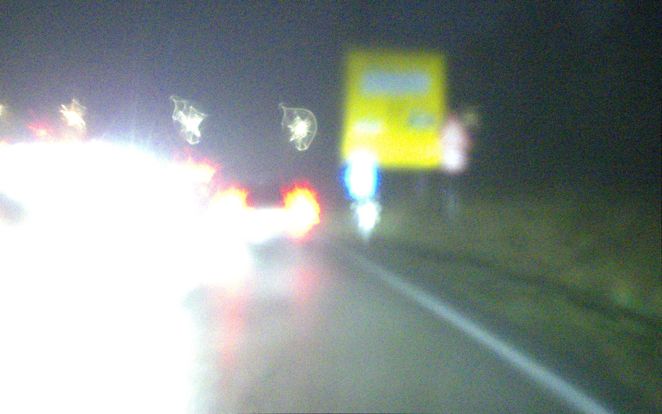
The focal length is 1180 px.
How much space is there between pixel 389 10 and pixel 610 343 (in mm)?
30201

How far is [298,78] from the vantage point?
133 ft

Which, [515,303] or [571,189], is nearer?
[515,303]

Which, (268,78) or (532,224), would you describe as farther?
(268,78)

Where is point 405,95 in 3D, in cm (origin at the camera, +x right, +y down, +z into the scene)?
(264, -369, 4078)

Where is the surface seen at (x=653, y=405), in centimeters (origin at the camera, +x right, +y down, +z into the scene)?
(228, 141, 828)

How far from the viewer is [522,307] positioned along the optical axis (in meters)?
14.2

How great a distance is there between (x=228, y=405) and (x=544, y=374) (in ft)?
9.02

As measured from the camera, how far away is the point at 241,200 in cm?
2124

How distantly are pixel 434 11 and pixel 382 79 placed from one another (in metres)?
2.91

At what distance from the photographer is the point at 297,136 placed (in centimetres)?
4073

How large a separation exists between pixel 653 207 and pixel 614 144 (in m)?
5.25

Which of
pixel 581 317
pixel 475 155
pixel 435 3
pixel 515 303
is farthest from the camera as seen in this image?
pixel 435 3

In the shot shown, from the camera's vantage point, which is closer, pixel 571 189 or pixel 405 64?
pixel 571 189

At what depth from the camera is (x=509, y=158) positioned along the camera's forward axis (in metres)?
31.8

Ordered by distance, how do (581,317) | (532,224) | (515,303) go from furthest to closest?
(532,224), (515,303), (581,317)

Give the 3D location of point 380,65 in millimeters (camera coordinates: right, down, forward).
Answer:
(1767, -4698, 40667)

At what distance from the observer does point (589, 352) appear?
1104 centimetres

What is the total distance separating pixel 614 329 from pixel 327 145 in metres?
28.7

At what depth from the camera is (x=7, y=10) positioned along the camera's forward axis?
30.0 meters

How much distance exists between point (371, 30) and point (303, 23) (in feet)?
7.69

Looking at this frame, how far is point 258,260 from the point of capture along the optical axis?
21154 mm

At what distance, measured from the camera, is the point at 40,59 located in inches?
1199
